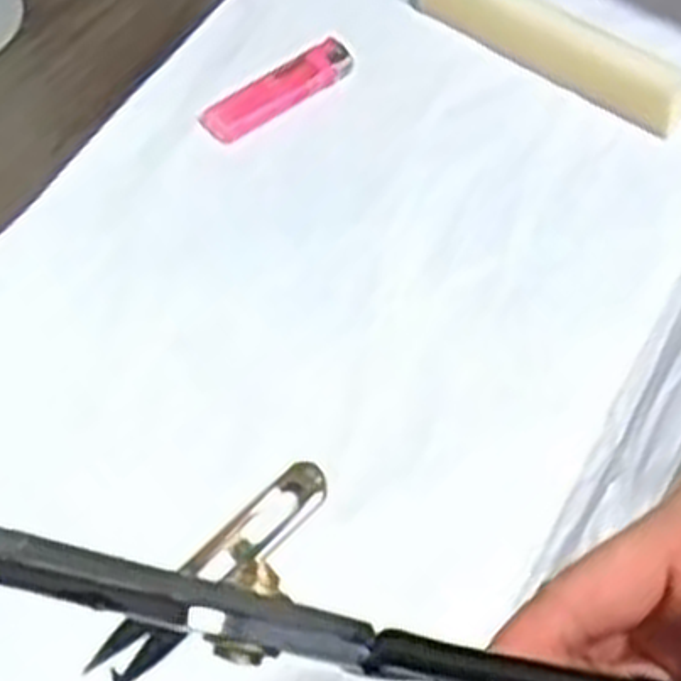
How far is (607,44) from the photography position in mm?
634

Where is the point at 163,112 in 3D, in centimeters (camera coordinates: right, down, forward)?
(-8.4, -10.8, 64.5)

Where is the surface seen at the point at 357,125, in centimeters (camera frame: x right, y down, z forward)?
(0.8, -10.3, 64.8)

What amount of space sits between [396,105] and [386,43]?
0.136 ft

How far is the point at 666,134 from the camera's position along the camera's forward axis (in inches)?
24.30

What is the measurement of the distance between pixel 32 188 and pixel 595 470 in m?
0.282

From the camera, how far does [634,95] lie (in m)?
0.618

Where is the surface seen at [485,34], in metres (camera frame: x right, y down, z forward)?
(0.071, -0.149, 0.652)

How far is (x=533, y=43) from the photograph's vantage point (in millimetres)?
639

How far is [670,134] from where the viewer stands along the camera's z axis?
0.617 metres

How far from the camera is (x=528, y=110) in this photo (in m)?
0.639

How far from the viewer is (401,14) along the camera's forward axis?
0.680 metres

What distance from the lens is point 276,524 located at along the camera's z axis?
1.703 feet

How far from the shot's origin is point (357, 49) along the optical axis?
0.661 meters
